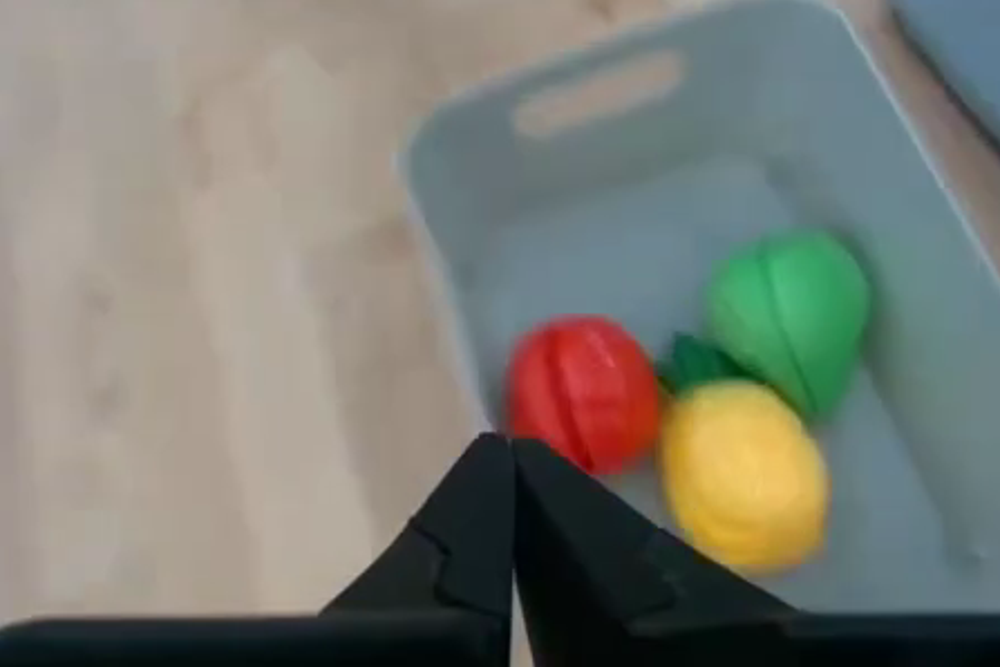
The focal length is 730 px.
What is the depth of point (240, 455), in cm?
29.2
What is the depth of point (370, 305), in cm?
29.9
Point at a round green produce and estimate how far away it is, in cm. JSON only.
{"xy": [788, 292], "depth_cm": 22.6}
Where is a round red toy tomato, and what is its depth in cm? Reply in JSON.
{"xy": [585, 399], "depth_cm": 22.6}
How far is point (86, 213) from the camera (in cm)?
34.5
